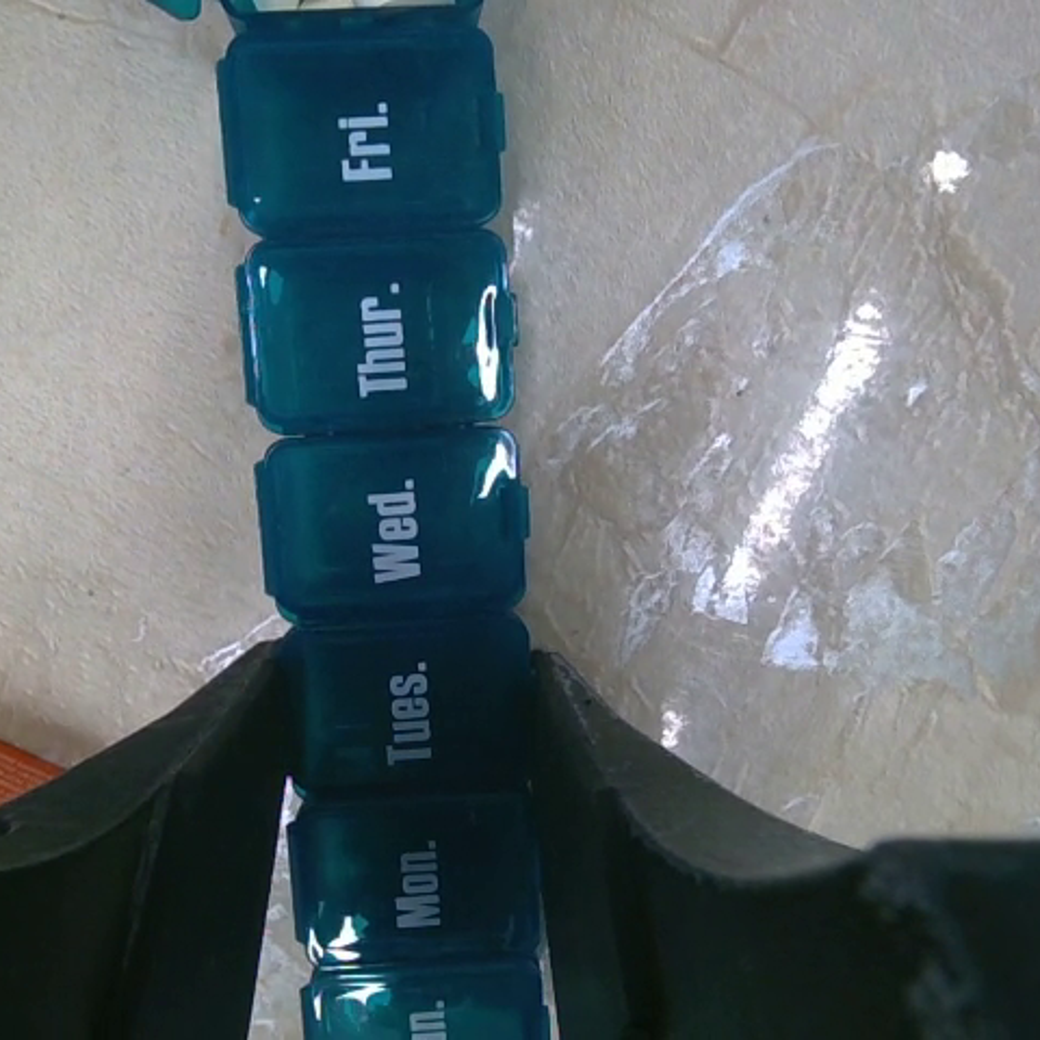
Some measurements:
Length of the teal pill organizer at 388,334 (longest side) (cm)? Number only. 4.1
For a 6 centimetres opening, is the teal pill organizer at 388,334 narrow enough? Yes.
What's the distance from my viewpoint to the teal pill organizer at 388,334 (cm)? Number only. 12.4
